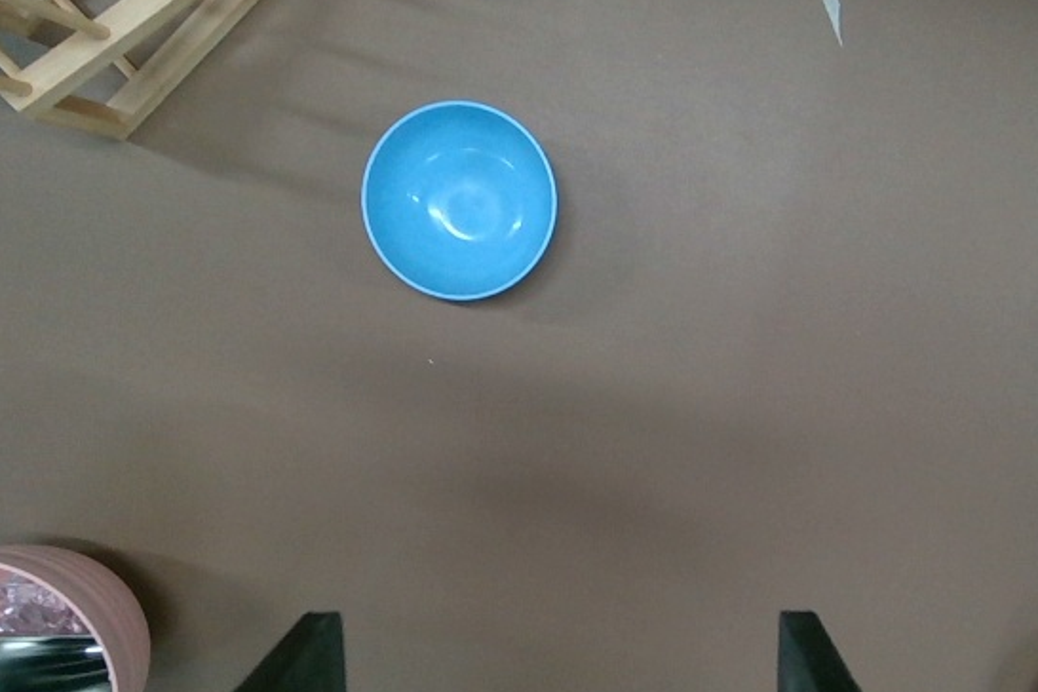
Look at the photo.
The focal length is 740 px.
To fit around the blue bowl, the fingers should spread 132mm.
